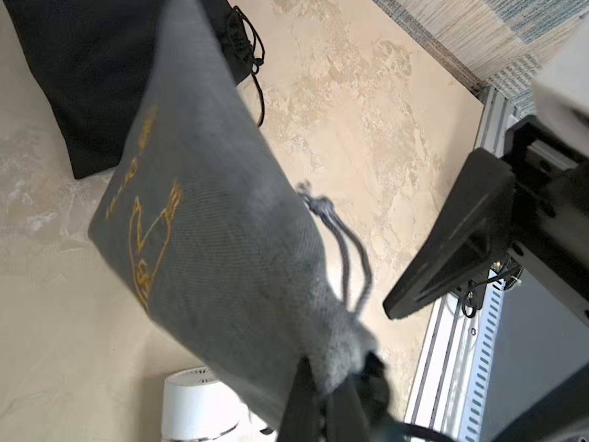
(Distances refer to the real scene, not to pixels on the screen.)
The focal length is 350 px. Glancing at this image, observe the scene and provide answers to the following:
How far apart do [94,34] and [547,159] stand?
0.36 metres

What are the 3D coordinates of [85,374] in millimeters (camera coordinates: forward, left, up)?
(354, 184, -125)

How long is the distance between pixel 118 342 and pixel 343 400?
0.34 meters

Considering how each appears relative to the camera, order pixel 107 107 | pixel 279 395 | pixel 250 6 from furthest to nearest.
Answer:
pixel 250 6 > pixel 107 107 > pixel 279 395

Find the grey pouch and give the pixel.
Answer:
(212,225)

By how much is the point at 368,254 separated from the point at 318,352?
1.314 ft

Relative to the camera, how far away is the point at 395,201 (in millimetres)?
513

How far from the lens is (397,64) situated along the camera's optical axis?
0.56 m

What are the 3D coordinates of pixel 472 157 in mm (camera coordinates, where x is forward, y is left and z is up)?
(154, -82, 27)

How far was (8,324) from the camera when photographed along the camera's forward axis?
1.110ft

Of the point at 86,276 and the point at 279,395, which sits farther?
the point at 86,276

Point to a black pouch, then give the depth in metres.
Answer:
[86, 33], 0.312 metres

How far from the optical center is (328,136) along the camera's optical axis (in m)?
0.49

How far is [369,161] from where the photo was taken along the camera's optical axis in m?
0.51

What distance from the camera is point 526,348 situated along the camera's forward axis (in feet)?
1.81

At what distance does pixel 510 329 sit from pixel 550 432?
515mm

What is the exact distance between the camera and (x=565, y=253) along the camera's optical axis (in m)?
0.15

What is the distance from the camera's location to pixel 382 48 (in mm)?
555

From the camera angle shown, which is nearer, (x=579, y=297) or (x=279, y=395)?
(x=279, y=395)
